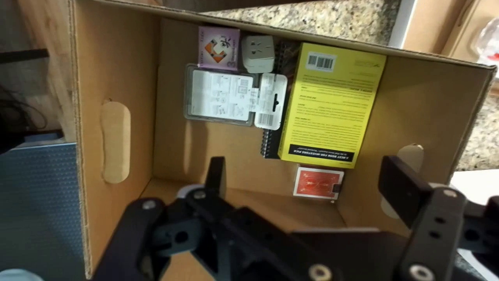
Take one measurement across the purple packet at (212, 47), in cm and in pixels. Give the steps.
Physical size ~ 6.3 cm
Endpoints: (198, 46), (238, 49)
Size in pixels = sqrt((238 - 198)**2 + (49 - 46)**2) = 40 px
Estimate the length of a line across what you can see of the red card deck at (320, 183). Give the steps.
Physical size ~ 9.3 cm
Endpoints: (295, 180), (340, 186)
Size in pixels = sqrt((340 - 295)**2 + (186 - 180)**2) = 45 px
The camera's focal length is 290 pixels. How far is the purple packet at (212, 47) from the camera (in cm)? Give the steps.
Depth = focal length * physical size / size in pixels = 290 * 6.3 / 40 = 45.7 cm
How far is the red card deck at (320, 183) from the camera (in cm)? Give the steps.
Depth = focal length * physical size / size in pixels = 290 * 9.3 / 45 = 59.9 cm
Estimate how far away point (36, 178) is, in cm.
152.4
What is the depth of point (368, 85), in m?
0.48
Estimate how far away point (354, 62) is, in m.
0.47
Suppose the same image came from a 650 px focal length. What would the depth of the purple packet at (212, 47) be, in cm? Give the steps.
Depth = focal length * physical size / size in pixels = 650 * 6.3 / 40 = 102.4 cm
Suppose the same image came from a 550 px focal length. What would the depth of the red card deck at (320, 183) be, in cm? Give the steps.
Depth = focal length * physical size / size in pixels = 550 * 9.3 / 45 = 113.7 cm
